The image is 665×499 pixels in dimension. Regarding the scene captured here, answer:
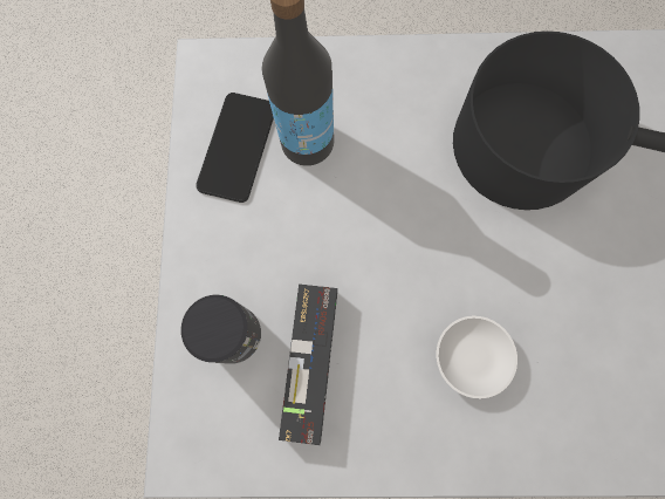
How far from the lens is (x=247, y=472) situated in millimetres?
639

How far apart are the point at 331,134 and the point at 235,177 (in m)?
0.147

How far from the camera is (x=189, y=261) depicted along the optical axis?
2.296ft

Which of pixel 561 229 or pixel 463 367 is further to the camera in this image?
pixel 561 229

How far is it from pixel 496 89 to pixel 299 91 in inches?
13.69

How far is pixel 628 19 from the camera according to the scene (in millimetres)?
1784

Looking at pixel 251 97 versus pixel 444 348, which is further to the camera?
pixel 251 97

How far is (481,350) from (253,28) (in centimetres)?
152.2

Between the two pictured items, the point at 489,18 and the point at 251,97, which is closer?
the point at 251,97

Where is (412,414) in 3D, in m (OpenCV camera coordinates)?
(0.100, 0.205, 0.652)

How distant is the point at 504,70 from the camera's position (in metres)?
0.710

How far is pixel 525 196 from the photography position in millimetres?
656

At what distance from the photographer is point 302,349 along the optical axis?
634mm

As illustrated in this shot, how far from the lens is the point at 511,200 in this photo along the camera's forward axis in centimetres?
68.5

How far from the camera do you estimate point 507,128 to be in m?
0.732

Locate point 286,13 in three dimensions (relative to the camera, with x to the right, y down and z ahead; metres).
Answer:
(-0.040, -0.206, 0.449)

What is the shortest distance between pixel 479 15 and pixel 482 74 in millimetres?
1304
